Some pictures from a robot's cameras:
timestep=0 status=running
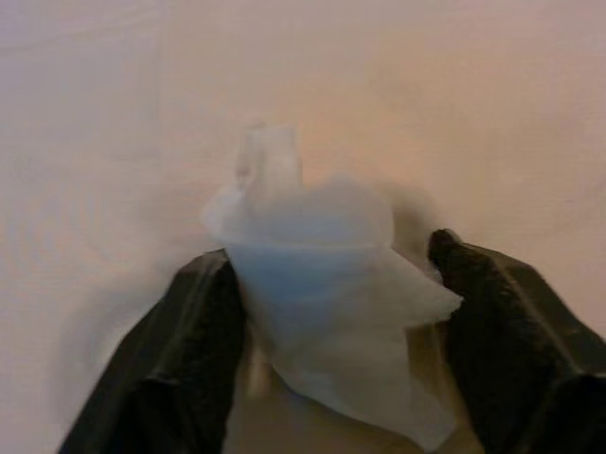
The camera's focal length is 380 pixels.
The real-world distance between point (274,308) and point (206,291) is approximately 0.017 meters.
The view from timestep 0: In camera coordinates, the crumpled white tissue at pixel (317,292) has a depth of 0.079 meters.
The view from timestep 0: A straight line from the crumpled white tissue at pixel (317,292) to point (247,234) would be 0.019 meters long.
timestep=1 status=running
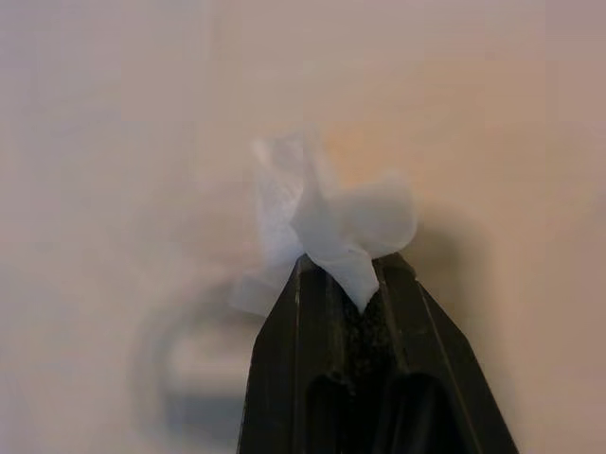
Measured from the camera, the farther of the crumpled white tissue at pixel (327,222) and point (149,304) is point (149,304).
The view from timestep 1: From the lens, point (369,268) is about 0.072 meters away.
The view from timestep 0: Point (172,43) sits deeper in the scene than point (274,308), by 0.043 meters.
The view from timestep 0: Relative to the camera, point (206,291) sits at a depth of 0.069 meters.
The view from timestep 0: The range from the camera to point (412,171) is 0.108 meters.
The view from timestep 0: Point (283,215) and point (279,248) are 0.007 meters apart.
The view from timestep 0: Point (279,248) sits 0.078 meters from the camera.
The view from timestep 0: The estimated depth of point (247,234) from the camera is 0.081 meters.
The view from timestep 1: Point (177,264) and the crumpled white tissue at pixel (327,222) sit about 0.055 meters from each other.
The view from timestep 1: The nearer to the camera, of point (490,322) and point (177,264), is point (490,322).
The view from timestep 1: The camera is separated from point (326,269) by 0.074 meters.
